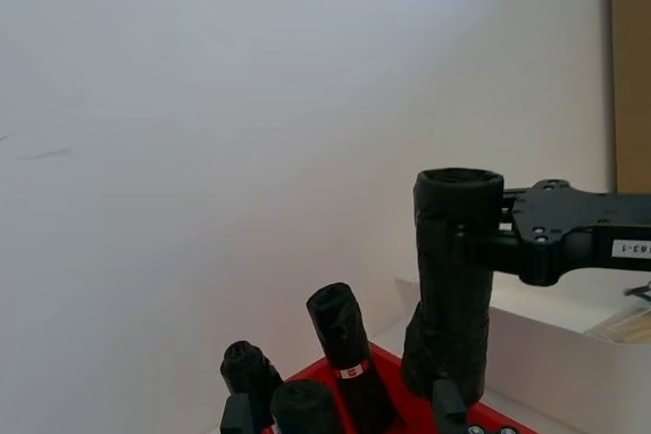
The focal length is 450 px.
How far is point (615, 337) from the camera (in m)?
0.430
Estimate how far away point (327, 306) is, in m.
0.394
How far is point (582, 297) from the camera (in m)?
0.538
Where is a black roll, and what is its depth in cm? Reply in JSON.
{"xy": [333, 307], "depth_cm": 39.2}
